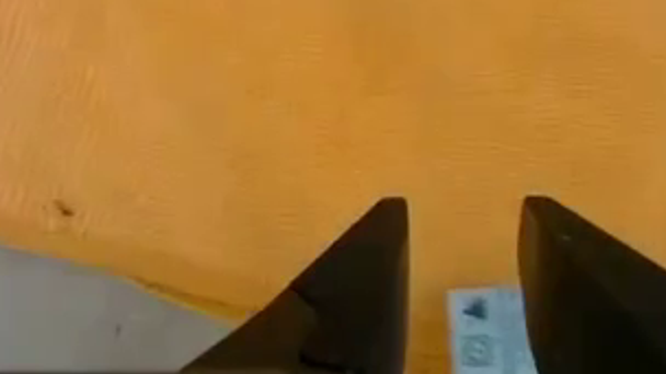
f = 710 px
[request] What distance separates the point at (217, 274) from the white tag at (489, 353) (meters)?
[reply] Looks like 0.059 m.
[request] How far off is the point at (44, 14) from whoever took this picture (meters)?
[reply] Approximately 0.159 m.
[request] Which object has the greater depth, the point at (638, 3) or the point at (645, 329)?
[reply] The point at (638, 3) is the farther one.
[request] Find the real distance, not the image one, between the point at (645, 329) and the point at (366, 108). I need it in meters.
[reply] They're about 0.101 m apart.
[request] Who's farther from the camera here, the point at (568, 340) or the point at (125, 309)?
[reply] It would be the point at (125, 309).
